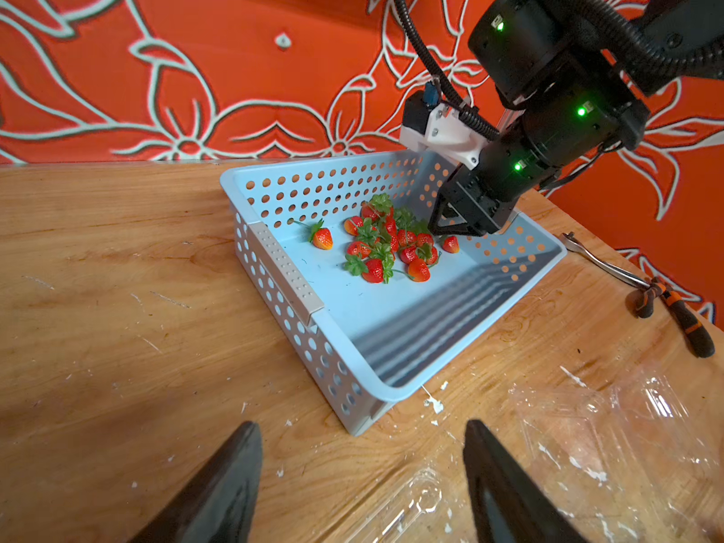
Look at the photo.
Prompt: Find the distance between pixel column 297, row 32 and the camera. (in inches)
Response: 14.8 in

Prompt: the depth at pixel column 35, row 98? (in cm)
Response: 28.9 cm

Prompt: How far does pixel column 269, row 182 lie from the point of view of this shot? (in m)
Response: 0.271 m

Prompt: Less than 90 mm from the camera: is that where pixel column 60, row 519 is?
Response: No

